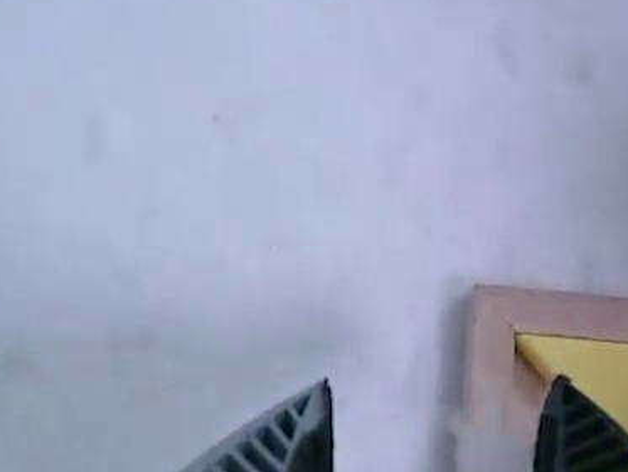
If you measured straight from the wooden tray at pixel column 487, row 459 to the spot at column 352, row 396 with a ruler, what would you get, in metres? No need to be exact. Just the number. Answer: 0.03
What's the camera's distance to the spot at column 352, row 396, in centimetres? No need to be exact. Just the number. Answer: 16
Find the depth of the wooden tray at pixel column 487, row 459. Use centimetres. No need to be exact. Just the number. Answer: 15
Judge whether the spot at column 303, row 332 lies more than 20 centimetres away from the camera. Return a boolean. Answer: False
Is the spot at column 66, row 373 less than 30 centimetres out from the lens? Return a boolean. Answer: True
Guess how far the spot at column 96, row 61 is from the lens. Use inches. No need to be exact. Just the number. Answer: 7
